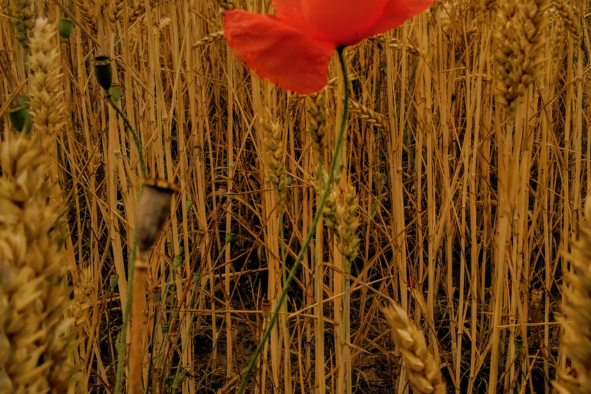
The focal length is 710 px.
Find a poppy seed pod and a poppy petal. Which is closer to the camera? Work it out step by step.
Poppy seed pod: at (153, 214), depth ≈ 16.3 cm
Poppy petal: at (278, 51), depth ≈ 28.6 cm
Comparison: 16.3 < 28.6
Closer to the camera: poppy seed pod
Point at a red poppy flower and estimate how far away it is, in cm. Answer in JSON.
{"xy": [324, 15], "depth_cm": 27.0}
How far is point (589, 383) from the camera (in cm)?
15.1
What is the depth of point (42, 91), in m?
0.258
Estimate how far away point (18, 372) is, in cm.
14.2
